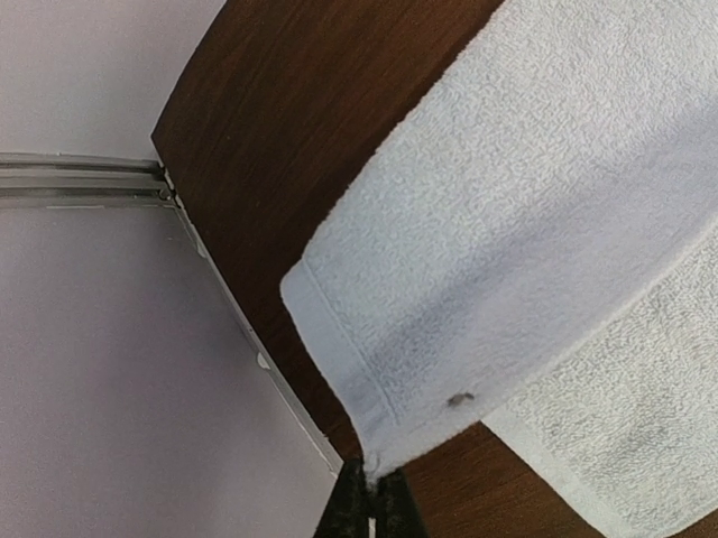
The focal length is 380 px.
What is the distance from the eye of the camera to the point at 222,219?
0.715 ft

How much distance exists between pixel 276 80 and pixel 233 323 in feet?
0.613

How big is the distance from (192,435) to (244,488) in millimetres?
46

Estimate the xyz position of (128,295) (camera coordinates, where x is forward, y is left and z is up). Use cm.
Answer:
(23.3, 17.2, -1.1)

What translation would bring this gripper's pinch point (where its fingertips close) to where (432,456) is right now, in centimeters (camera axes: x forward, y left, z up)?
(6.9, -2.9, -3.0)

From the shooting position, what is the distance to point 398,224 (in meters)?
0.165

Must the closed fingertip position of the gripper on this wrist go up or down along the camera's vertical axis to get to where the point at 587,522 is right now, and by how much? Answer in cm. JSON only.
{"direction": "down", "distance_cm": 5.6}

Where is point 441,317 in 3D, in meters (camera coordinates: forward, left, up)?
(0.162, -0.032, -0.016)

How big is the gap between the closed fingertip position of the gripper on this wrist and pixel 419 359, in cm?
7.8

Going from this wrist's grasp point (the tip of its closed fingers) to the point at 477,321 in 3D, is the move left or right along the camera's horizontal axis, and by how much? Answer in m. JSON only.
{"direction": "right", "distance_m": 0.045}

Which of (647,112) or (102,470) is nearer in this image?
(647,112)

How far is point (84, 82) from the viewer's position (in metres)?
0.190

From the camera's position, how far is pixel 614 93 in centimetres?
11.3

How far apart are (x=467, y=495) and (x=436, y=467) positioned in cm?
2.1

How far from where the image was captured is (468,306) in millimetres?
156

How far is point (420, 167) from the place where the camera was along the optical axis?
6.13 inches

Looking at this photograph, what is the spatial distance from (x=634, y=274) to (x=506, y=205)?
0.190 feet

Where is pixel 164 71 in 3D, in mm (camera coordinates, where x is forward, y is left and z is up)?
(227, 154, 158)

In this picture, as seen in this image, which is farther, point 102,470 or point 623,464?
point 102,470

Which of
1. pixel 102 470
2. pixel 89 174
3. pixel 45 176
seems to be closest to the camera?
pixel 102 470

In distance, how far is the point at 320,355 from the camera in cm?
19.1

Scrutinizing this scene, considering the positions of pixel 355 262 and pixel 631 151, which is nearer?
pixel 631 151

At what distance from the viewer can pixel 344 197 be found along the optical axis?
17.1cm

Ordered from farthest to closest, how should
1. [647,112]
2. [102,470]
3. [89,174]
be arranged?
[89,174], [102,470], [647,112]

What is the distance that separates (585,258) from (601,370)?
0.142 feet

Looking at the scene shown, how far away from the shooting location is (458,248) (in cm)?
15.5

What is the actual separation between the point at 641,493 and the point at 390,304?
0.143 m
